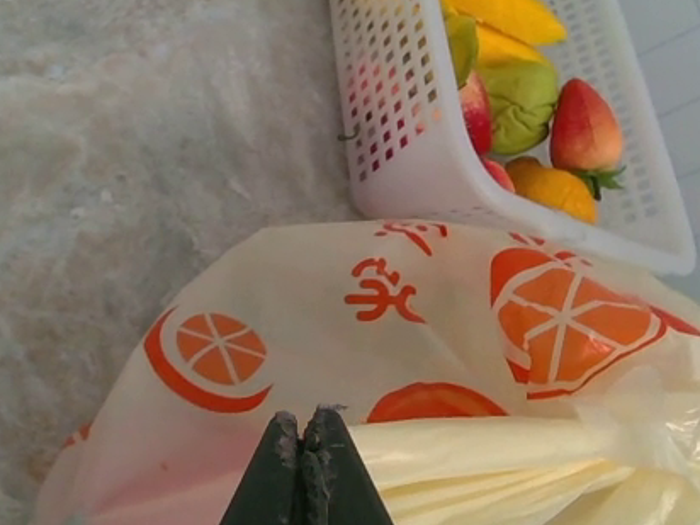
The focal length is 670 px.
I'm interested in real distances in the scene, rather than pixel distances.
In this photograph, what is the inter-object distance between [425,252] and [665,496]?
0.10m

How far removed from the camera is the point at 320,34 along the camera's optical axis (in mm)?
428

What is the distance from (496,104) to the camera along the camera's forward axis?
1.560 ft

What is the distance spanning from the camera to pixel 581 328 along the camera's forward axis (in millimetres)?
184

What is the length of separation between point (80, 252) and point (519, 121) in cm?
32.5

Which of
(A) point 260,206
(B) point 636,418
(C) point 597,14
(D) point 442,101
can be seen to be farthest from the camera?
(C) point 597,14

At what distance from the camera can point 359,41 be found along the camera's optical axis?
38.7 cm

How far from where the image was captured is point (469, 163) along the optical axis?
0.973 ft

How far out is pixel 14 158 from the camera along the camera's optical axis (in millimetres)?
257

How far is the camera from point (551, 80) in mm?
480

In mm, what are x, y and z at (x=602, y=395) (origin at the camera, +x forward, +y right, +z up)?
(170, 61, -32)

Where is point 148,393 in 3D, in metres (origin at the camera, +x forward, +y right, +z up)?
(0.181, -0.055, -0.036)

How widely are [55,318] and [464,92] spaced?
0.29 meters

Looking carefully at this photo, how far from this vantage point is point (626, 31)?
20.58 inches

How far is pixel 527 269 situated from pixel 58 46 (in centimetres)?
22.6

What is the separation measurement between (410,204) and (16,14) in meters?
0.21

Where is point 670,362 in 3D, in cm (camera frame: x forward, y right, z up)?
(17.6, 8.0, -2.5)

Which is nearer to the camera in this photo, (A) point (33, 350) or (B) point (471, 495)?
(B) point (471, 495)

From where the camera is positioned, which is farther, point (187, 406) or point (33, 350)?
point (33, 350)

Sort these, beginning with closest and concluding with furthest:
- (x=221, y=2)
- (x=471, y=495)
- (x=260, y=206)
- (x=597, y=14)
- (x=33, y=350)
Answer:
(x=471, y=495) < (x=33, y=350) < (x=260, y=206) < (x=221, y=2) < (x=597, y=14)

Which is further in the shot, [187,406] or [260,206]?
[260,206]

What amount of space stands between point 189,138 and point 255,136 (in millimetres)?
44

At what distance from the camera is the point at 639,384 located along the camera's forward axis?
171 mm
